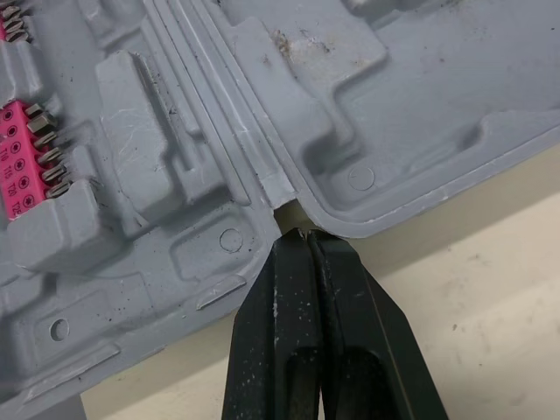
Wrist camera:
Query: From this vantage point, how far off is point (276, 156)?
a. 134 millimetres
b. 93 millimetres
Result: b
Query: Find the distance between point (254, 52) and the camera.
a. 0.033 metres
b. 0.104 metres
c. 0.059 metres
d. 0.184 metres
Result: b
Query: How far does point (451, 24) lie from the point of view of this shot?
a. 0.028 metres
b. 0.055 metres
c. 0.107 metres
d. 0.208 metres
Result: c
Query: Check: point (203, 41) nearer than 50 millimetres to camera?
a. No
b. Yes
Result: a
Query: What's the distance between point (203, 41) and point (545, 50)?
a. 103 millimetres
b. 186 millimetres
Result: a
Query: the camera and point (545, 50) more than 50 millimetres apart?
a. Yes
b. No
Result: a
